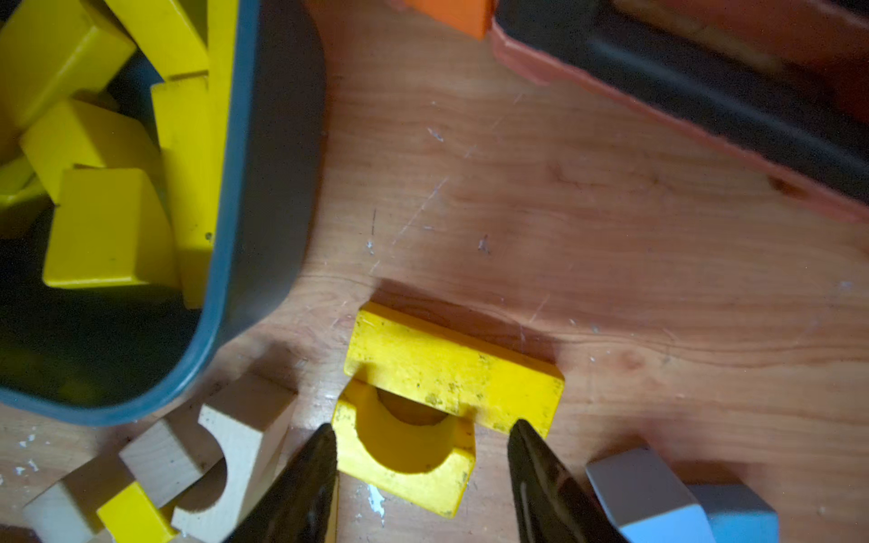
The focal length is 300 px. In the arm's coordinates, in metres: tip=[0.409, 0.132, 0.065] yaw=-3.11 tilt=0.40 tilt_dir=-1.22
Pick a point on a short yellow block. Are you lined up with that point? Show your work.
Short yellow block: pixel (421, 360)
Where the gripper would land: (439, 387)
Error right in the image ≈ -0.008 m
Error up in the image ≈ 0.010 m
Image right, in the arm's axes = (cos(yaw), sin(yaw)) = (cos(-3.11), sin(-3.11)) = (-1.000, -0.032)
Image up, in the arm's axes = (-sin(yaw), cos(yaw)) = (0.032, -1.000)
Move = error right * image right + error up * image up = -0.008 * (-1.000, -0.032) + 0.010 * (0.032, -1.000) = (0.008, -0.010) m
Target = tip + move = (0.409, 0.132) + (0.008, -0.010) = (0.417, 0.122) m
Distance to move = sqrt(0.008^2 + (-0.010)^2) = 0.013 m
Lined up (within 0.02 m)? 0.013 < 0.02, so yes
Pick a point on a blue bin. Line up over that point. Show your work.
Blue bin: pixel (101, 357)
Where the gripper would land: (439, 387)
Error right in the image ≈ -0.120 m
Error up in the image ≈ 0.017 m
Image right, in the arm's axes = (cos(yaw), sin(yaw)) = (cos(-3.11), sin(-3.11)) = (-1.000, -0.032)
Image up, in the arm's axes = (-sin(yaw), cos(yaw)) = (0.032, -1.000)
Move = error right * image right + error up * image up = -0.120 * (-1.000, -0.032) + 0.017 * (0.032, -1.000) = (0.121, -0.013) m
Target = tip + move = (0.409, 0.132) + (0.121, -0.013) = (0.530, 0.119) m
Distance to move = sqrt(0.121^2 + (-0.013)^2) = 0.122 m
Lined up already (within 0.02 m)? 0.122 >= 0.02, so no
